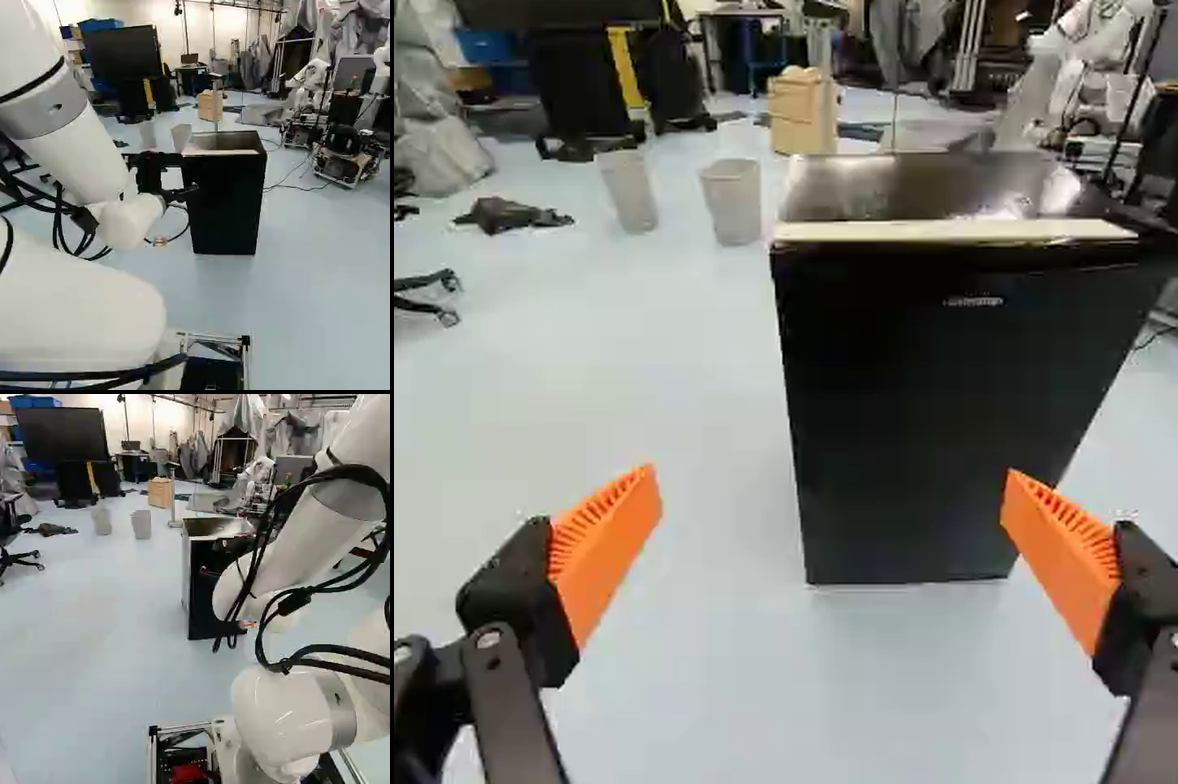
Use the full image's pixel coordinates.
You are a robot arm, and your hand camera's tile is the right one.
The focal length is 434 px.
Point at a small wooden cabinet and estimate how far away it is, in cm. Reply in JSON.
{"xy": [803, 111], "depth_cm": 325.8}
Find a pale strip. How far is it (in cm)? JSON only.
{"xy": [964, 231], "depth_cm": 51.9}
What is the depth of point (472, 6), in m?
3.057
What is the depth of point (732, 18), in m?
5.433
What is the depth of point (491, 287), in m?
2.079
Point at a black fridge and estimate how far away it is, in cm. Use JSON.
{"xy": [964, 402], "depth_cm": 62.5}
